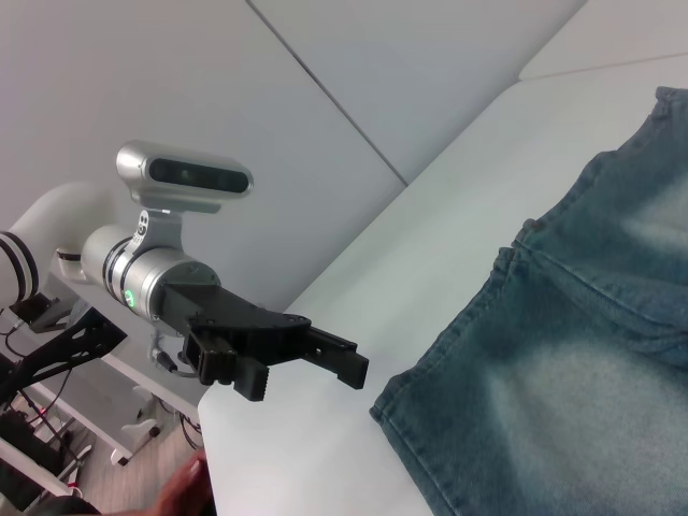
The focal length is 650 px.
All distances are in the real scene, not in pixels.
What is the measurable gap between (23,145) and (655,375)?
0.69 meters

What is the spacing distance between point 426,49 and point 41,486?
2.91m

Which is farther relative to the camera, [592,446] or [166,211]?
[166,211]

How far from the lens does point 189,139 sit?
792 mm

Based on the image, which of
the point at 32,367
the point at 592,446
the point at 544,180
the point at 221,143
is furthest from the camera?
the point at 32,367

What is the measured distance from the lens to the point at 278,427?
624 mm

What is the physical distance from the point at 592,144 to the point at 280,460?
1.307ft

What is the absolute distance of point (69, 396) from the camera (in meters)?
2.94

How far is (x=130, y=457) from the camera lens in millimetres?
3023

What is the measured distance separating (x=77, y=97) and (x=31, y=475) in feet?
8.97

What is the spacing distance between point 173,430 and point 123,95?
7.559 feet

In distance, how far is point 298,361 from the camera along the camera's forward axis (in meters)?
0.70

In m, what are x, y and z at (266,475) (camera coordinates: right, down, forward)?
(-0.074, 0.189, 0.572)

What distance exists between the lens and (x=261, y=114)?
31.97 inches

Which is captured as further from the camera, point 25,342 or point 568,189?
point 25,342

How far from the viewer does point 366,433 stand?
51.0 centimetres

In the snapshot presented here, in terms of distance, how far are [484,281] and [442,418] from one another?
5.54 inches

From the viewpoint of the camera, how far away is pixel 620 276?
0.43 meters

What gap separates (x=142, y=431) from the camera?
3.08 metres

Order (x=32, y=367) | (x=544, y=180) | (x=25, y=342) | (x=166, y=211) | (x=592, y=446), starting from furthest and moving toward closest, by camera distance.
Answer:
(x=25, y=342) → (x=32, y=367) → (x=544, y=180) → (x=166, y=211) → (x=592, y=446)

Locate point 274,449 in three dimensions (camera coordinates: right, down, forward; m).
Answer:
(-0.070, 0.174, 0.598)

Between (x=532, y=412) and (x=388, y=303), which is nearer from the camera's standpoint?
(x=532, y=412)

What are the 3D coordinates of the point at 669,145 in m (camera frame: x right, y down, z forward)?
(0.242, -0.087, 0.501)
